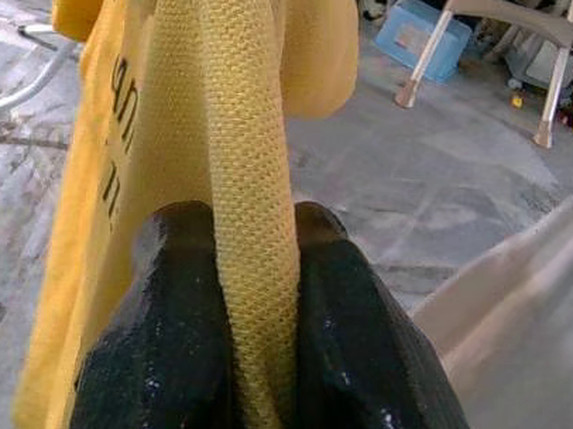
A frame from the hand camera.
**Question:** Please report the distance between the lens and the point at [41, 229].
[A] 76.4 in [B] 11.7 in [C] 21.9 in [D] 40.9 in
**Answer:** [D]

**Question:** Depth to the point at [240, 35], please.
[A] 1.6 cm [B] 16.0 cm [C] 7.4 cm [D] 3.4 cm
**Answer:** [C]

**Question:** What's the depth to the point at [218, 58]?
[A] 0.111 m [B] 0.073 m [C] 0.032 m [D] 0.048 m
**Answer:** [B]

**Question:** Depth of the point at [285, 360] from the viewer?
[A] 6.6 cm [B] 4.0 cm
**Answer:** [A]

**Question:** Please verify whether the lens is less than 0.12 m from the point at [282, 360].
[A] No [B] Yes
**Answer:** [B]

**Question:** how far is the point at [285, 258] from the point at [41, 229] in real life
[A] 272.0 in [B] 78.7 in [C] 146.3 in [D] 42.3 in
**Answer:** [D]

